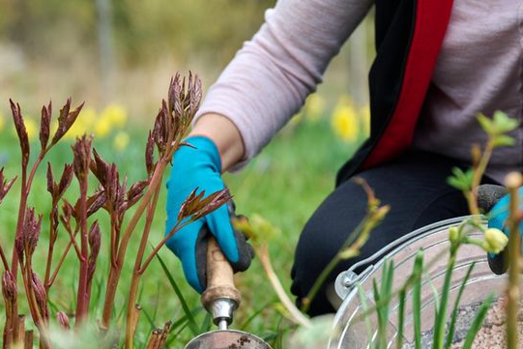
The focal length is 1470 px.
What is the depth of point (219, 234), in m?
1.55
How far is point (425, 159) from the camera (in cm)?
182.4
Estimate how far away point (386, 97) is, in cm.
176.6
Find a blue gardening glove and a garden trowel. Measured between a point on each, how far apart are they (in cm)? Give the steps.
Blue gardening glove: at (216, 223), depth ≈ 154.9 cm
Garden trowel: at (225, 343), depth ≈ 152.8 cm
Gap in the image plane ≈ 12.6 cm
Depth gap = 154.9 - 152.8 = 2.1 cm
Straight-line distance = √(gap in the image plane² + depth gap²) = √(12.6² + 2.1²) = 12.8 cm
